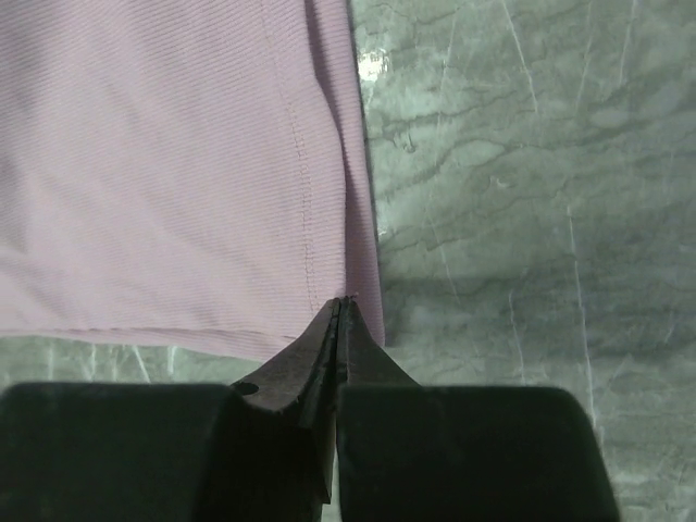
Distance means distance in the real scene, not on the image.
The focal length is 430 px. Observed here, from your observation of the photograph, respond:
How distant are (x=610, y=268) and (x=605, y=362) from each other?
0.036m

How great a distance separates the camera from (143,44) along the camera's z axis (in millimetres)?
161

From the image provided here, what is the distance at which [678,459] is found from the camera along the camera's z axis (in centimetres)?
15.5

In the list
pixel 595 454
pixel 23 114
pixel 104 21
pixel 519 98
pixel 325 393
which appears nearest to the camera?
pixel 595 454

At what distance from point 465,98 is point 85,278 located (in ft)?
0.644

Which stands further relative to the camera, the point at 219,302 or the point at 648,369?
the point at 219,302

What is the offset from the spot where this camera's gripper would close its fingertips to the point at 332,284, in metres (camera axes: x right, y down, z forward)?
(-0.004, -0.009, 0.016)

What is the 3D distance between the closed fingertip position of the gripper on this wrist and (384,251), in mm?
29

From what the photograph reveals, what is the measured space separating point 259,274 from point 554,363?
12.0 centimetres

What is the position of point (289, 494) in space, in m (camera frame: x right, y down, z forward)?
(-0.010, 0.034, 0.060)

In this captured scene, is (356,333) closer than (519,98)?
Yes

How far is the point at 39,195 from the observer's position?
20.4 centimetres

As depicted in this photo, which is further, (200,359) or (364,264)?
(200,359)

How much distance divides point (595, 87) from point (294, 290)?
0.126 m

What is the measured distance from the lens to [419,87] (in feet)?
0.460

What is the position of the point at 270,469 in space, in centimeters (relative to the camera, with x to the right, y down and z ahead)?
(-1.0, 2.5, 5.0)

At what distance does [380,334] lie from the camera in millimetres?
171

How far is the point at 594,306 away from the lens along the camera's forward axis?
14.6 centimetres

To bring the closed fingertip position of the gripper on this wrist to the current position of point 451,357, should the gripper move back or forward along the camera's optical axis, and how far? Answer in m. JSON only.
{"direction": "forward", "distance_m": 0.019}

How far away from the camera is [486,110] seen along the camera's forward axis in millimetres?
136

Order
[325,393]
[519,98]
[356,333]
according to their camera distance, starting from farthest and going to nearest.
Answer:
[519,98] > [356,333] > [325,393]

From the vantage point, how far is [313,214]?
0.533ft

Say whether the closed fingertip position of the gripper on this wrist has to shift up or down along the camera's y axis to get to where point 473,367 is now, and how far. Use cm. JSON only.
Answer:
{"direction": "down", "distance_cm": 2.4}

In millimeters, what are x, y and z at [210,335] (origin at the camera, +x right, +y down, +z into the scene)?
(-68, 36, 199)

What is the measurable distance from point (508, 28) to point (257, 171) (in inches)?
3.91

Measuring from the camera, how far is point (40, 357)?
0.244 metres
